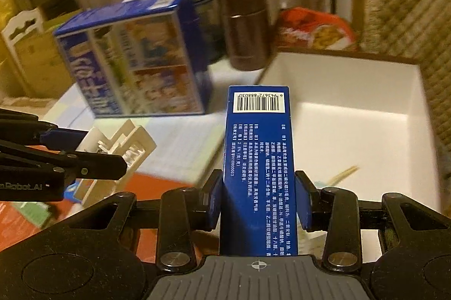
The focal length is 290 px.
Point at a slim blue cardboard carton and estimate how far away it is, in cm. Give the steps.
Pixel: (259, 169)
Opposite edges: (223, 171), (294, 170)
Size in the image = √((294 − 223)² + (171 − 170)²) = 71 px
Physical size ≈ 3.4 cm
Distance from the camera = focal length × physical size / size in the image = 290 × 3.4 / 71 = 13.9 cm
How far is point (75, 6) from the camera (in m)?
1.732
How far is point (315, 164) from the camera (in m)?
0.421
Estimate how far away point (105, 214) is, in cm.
7.7
